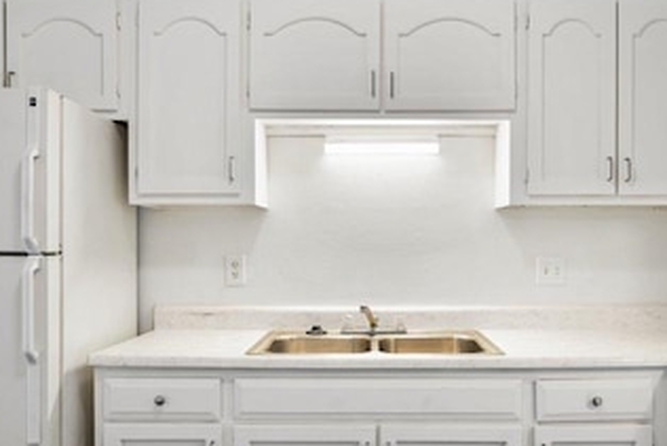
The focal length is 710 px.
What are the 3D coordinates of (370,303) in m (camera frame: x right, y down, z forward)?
(0.15, 0.32, 2.82)

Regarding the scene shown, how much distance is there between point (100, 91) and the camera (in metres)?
2.58

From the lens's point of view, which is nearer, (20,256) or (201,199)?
(20,256)

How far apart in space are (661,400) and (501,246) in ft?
2.97

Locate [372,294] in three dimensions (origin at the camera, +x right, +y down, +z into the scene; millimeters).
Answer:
(160, 289, 2826)

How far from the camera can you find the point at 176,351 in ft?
7.38

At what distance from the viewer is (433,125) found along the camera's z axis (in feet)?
8.80

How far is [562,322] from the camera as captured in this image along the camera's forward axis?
2.72 meters

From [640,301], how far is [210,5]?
1981mm

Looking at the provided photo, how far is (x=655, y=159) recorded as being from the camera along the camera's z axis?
97.3 inches

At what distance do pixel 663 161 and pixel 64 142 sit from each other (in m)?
1.99

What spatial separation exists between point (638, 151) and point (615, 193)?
6.7 inches

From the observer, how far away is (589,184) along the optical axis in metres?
2.48

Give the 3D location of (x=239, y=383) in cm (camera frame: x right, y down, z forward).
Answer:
(-28, 49, 217)

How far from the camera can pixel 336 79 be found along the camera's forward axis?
99.9 inches

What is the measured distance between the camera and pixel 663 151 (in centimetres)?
247

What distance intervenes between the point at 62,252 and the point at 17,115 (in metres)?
0.41

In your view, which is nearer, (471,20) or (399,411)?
(399,411)

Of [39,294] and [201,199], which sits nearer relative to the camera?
[39,294]

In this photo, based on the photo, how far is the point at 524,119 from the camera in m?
2.50

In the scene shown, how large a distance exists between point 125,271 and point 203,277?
31cm
